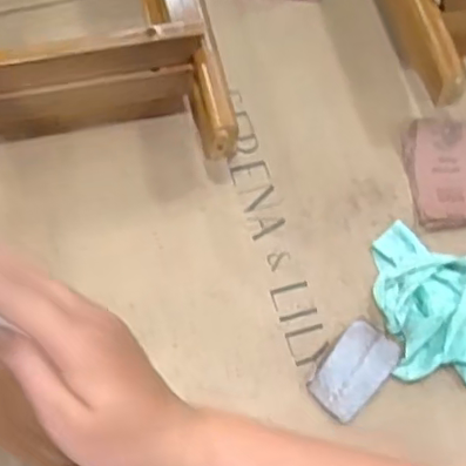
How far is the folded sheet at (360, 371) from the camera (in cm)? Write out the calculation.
Edges: (385, 333), (323, 409)
Actual size ≈ 10.9 cm
Apparent size = √((385 − 323)² + (409 − 333)²) = 98 px
Focal length ≈ 690 px
Distance from the camera = focal length × actual size ÷ apparent size = 690 × 10.9 ÷ 98 = 76.7 cm
